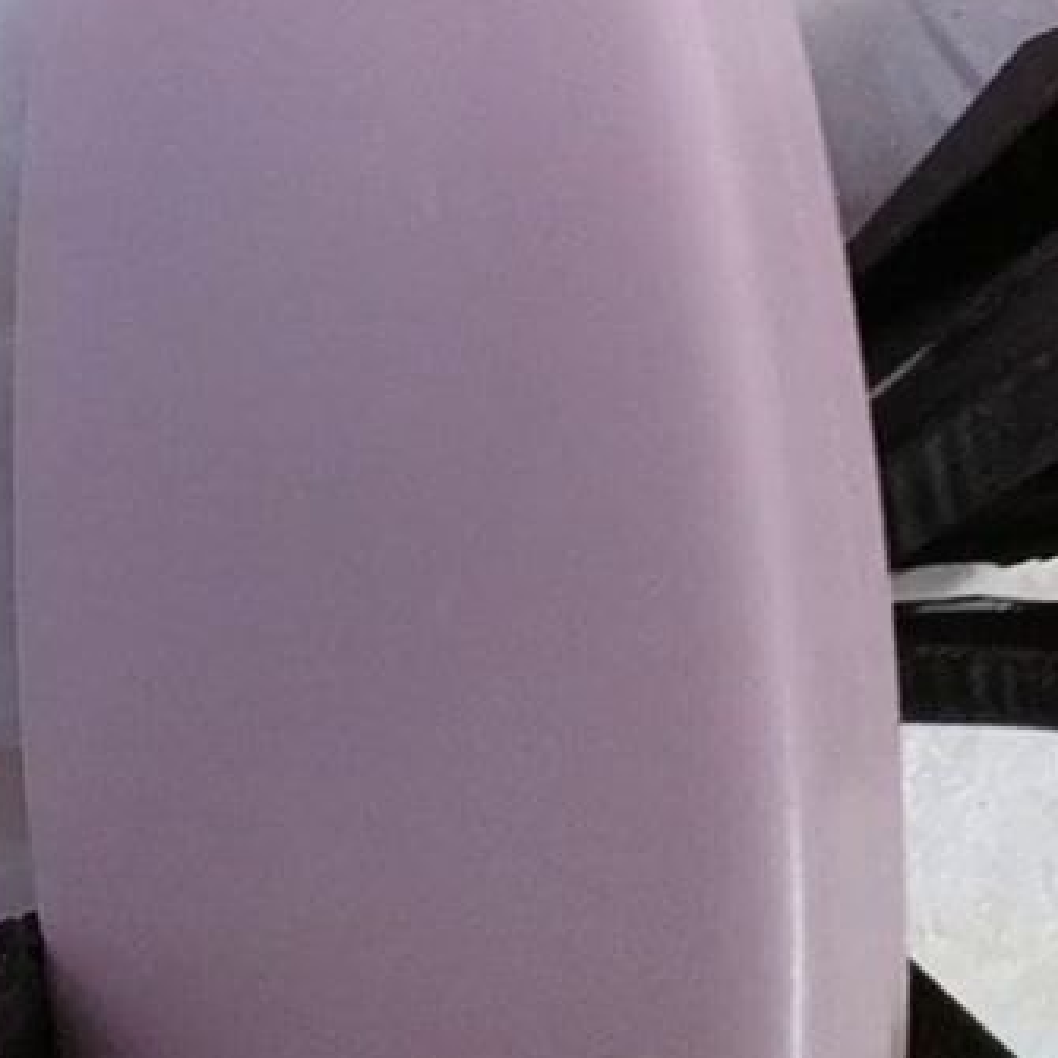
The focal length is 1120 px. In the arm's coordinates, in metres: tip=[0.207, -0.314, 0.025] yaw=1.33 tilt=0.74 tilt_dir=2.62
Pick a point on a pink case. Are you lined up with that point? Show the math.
Pink case: at (462, 769)
Spot straight below the gripper: (426, 977)
Gap right in the image ≈ -0.005 m (measured in the arm's xy plane; from this camera angle, the point appears right of the landing spot)
Gap up in the image ≈ 0.022 m
Image right, in the arm's axes = (cos(yaw), sin(yaw)) = (cos(1.33), sin(1.33)) = (0.238, 0.971)
Image up, in the arm's axes = (-sin(yaw), cos(yaw)) = (-0.971, 0.238)
Move = gap right * image right + gap up * image up = -0.005 * (0.238, 0.971) + 0.022 * (-0.971, 0.238) = (-0.023, 0.000) m
Goal = tip + move = (0.207, -0.314) + (-0.023, 0.000) = (0.184, -0.314) m
Distance to move = sqrt((-0.023)^2 + 0.000^2) = 0.023 m
Lined up (within 0.02 m)? 0.023 >= 0.02, so no
